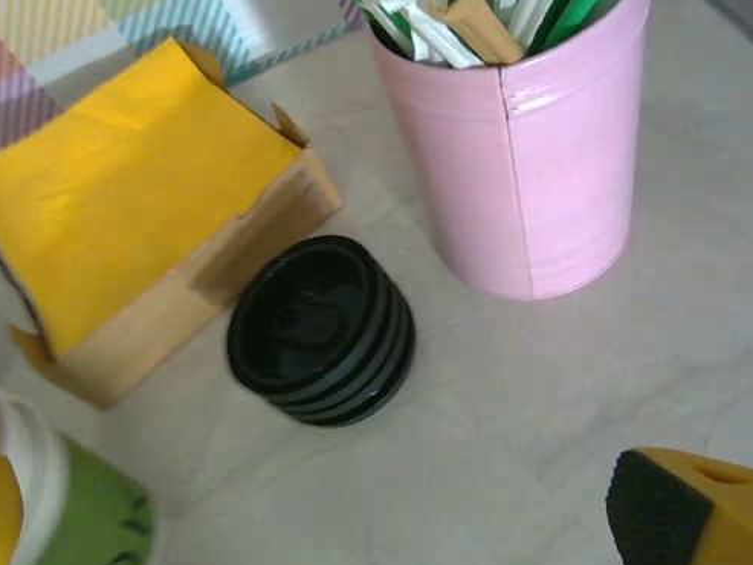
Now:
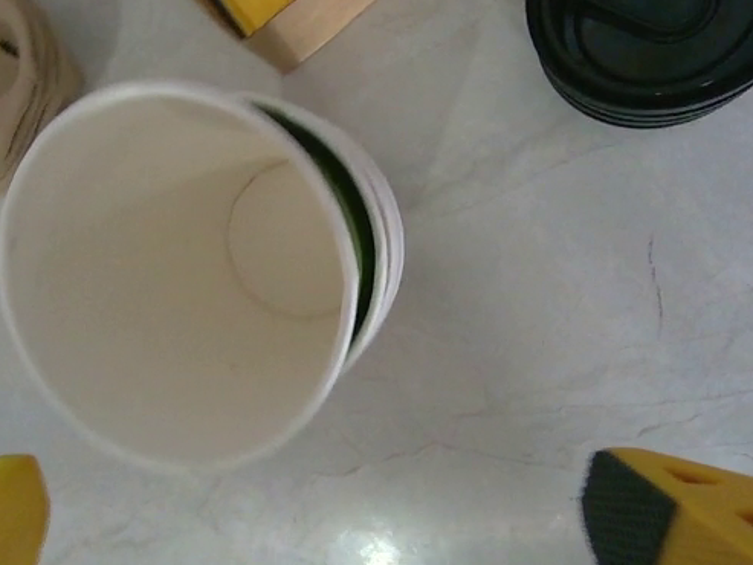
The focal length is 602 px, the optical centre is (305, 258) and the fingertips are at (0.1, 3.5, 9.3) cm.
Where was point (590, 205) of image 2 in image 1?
[316, 503]
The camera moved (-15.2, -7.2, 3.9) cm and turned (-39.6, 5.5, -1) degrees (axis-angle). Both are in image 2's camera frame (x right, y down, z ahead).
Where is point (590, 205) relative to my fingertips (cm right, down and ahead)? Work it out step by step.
In image 1: (316, 503)
Lens distortion: small
Without the rotation = (316, 503) rotated by (39.6, -5.5, 1) degrees = (256, 68)
Shift in x = 256 - 590 = -334 px
Pixels from centre = 256 - 305 = -49 px
Depth = (focal length * move right - pixels from centre * move ahead) / shift = (602 * (-15.2) - (-49) * 3.9) / (-334) = (-9150.4 - (-191.1)) / (-334) = -8959.3 / (-334) = 26.8 cm
Right of the camera = (x - centre x) * depth / focal length = (590 - 305) * 26.8 / 602 = 12.7 cm
Down from the camera = (y - centre y) * depth / focal length = (205 - 258) * 26.8 / 602 = -2.4 cm
Offset = (right, down, depth) - fingertips = (12.7, -2.4, 26.8) - (0.1, 3.5, 9.3) = (12.6, -5.9, 17.5) cm
Between the fingers? no
